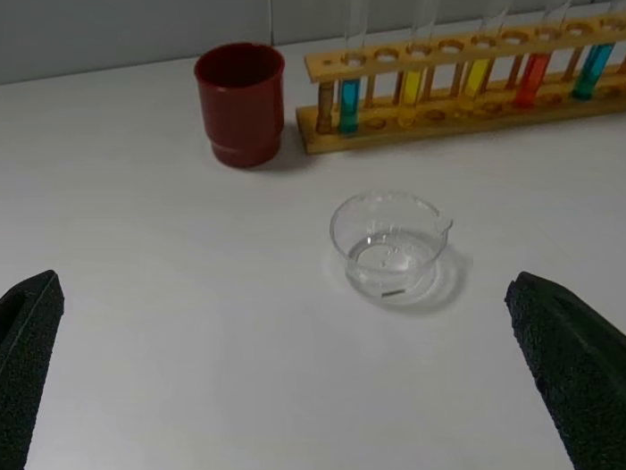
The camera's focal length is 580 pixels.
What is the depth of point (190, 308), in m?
0.45
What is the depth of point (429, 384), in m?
0.39
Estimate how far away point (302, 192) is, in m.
0.52
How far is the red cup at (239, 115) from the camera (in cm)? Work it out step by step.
Real span ≈ 11.3 cm
Opposite edges: (239, 43), (239, 166)
Span in pixels = 166 - 43 = 123 px
Distance = focal length * real span / span in pixels = 580 * 11.3 / 123 = 53.3 cm
